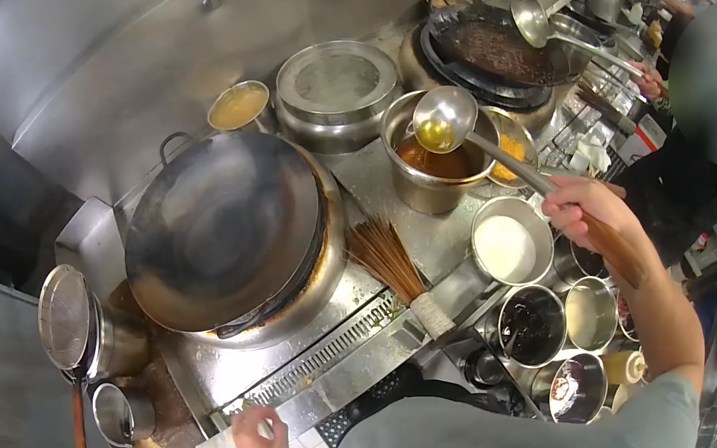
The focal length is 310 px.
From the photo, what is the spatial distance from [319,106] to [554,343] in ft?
2.516

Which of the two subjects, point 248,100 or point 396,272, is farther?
point 248,100

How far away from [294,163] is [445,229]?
36.4 cm

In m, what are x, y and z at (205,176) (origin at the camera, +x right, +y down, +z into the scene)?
(-0.343, -0.113, 0.641)

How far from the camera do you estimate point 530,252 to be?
0.607 meters

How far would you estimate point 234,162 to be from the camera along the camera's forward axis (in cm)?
64.6

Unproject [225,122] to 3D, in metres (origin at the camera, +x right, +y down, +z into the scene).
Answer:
(-0.378, -0.300, 0.808)

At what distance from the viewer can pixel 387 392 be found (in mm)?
1180

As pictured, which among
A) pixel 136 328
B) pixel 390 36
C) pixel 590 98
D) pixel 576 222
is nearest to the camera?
pixel 576 222

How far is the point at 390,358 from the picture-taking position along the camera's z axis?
0.579 metres

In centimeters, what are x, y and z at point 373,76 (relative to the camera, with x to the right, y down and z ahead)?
(4.3, -39.1, 76.1)

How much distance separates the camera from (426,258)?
2.187 feet

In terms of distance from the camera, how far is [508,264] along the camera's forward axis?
714 mm

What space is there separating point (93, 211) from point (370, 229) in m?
0.930

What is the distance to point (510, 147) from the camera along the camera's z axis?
0.732 metres

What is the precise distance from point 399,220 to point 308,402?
443 mm

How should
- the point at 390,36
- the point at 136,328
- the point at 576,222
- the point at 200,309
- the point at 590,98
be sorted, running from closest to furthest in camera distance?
the point at 576,222
the point at 200,309
the point at 136,328
the point at 590,98
the point at 390,36

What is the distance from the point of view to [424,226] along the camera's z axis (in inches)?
27.60

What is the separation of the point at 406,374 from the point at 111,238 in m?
1.226

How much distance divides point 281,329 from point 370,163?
0.454 meters

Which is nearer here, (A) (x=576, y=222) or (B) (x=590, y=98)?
(A) (x=576, y=222)

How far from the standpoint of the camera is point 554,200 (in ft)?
1.007

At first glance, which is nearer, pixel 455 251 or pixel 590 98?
pixel 455 251
